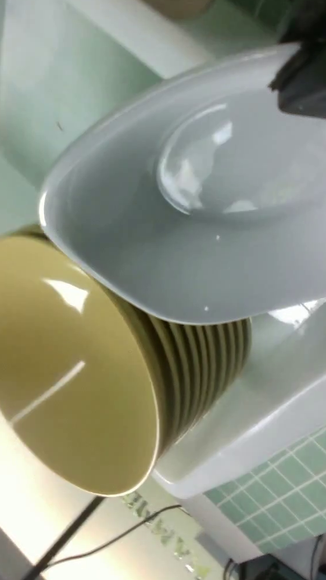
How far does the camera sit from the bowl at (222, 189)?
182 mm.
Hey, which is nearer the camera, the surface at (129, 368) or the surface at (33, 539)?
The surface at (129, 368).
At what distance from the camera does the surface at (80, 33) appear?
492 mm.
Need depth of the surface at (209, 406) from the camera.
415 mm.
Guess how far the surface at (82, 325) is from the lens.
472 mm.
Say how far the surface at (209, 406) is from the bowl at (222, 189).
265 mm.
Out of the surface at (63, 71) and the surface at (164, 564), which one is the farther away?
The surface at (164, 564).
